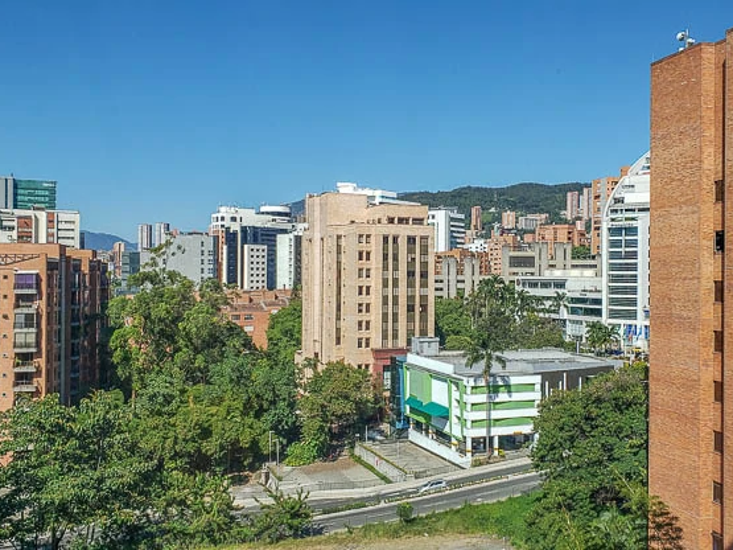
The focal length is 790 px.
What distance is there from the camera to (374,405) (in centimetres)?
7338

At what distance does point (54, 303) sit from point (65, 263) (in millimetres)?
5708

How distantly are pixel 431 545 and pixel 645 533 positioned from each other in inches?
534

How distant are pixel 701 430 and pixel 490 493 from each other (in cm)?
2760

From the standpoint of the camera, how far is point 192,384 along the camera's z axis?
77.0m

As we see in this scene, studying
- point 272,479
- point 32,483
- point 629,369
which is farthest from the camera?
point 272,479

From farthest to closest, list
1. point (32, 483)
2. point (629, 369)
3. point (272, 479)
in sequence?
point (272, 479), point (629, 369), point (32, 483)

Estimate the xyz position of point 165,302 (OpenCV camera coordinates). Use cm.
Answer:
(-1954, 265, 7788)

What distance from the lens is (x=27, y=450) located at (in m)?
38.2

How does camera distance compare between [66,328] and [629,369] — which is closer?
[629,369]

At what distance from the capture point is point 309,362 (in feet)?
260

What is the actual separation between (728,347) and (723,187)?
569cm

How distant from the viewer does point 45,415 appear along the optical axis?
3798 centimetres

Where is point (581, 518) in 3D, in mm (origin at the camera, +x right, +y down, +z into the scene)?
(10837, 12271, 39026)

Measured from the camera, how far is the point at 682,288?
95.3 feet

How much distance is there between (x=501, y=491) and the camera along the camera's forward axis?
177 ft

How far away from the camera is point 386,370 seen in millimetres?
79008

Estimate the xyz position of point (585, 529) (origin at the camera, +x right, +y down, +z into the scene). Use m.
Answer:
(10.43, 12.10, 36.89)

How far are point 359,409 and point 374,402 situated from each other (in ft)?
11.3

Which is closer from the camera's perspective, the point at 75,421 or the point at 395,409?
the point at 75,421

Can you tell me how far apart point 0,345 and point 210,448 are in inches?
824

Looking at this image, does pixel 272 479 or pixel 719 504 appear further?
pixel 272 479

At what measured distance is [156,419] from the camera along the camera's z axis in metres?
58.6
